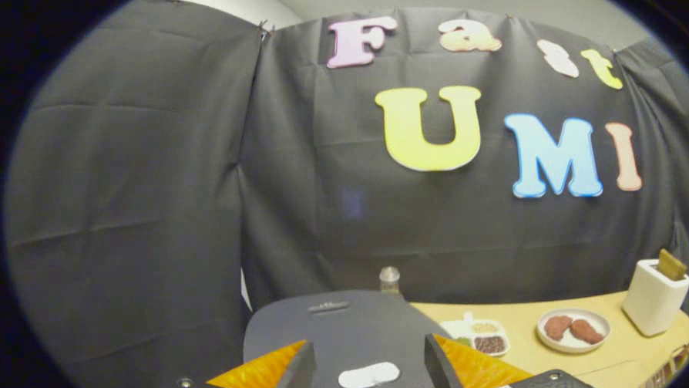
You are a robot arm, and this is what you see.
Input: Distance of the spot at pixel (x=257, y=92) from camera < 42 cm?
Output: no
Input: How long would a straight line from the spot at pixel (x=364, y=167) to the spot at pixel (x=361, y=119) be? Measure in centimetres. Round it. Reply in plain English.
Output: The straight-line distance between the spot at pixel (x=364, y=167) and the spot at pixel (x=361, y=119) is 20 cm.
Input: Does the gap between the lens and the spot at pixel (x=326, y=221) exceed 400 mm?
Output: yes
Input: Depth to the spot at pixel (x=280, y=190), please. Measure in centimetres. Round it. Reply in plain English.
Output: The distance between the lens and the spot at pixel (x=280, y=190) is 90 cm.
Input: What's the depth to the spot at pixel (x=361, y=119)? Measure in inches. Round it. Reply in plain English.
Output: The spot at pixel (x=361, y=119) sits 33 in from the camera.
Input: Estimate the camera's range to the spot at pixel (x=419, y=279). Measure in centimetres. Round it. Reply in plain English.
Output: In this image, the depth of the spot at pixel (x=419, y=279) is roughly 75 cm.
